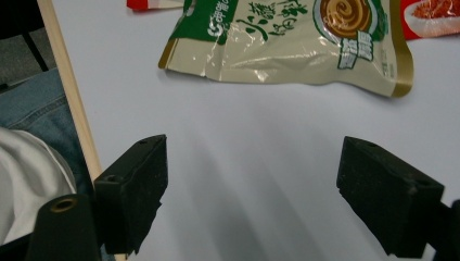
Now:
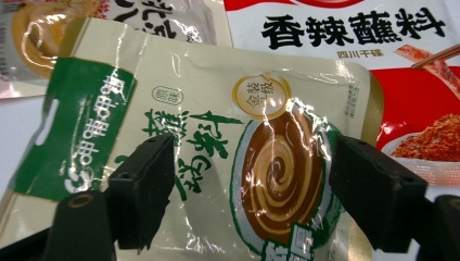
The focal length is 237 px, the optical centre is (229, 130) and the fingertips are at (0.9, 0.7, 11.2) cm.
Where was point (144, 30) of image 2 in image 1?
out of view
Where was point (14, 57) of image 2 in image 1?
out of view
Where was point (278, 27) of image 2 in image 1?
out of view
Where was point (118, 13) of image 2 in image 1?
out of view
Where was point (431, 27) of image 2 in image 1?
out of view
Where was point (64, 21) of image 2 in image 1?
out of view
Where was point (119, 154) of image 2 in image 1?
[238, 18]
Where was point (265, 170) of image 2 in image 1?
[335, 6]
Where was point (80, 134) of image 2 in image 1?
[214, 8]
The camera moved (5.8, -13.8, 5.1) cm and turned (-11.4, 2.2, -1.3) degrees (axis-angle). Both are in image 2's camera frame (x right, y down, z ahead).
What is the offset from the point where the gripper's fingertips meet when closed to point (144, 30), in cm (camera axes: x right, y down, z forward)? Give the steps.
In image 1: out of view, so can't triangulate
Depth by eye ~ 13.9 cm
Right of the camera = (x - centre x) * depth / focal length = (144 - 229) * 13.9 / 237 = -5.0 cm
Down from the camera = (y - centre y) * depth / focal length = (30 - 130) * 13.9 / 237 = -5.9 cm
From the fingertips = (right, down, depth) - fingertips = (-5.0, -5.9, 13.9) - (0.9, 0.7, 11.2) = (-5.9, -6.6, 2.7) cm
Between the fingers? no
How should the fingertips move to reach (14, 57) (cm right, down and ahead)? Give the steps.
In image 1: out of view, so can't triangulate
Depth by eye ~ 13.7 cm
Right of the camera ~ -12.6 cm
Down from the camera ~ -4.3 cm
From the fingertips = (right, down, depth) - fingertips = (-12.6, -4.3, 13.7) - (0.9, 0.7, 11.2) = (-13.5, -5.0, 2.5) cm
Between the fingers? no
